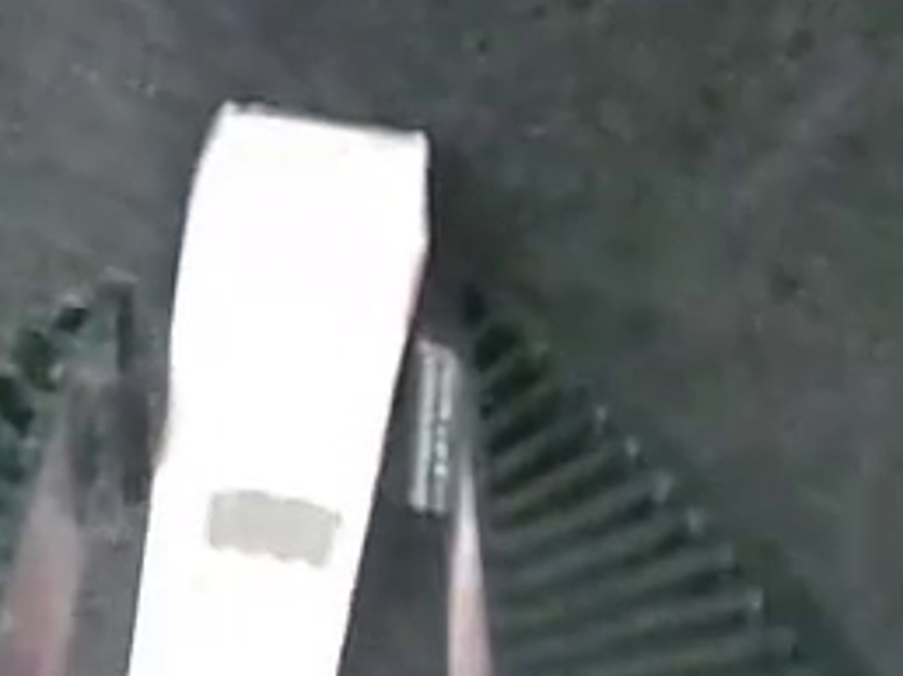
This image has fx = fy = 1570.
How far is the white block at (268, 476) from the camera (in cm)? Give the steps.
True span ≈ 1.7 cm
Endpoints: (159, 458), (373, 494)
Apparent span = √((373 − 159)² + (494 − 458)²) = 217 px
Depth = focal length × true span ÷ apparent span = 1570 × 1.7 ÷ 217 = 12.3 cm
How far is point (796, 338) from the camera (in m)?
0.127
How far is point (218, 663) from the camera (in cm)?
13.3
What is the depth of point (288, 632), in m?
0.130
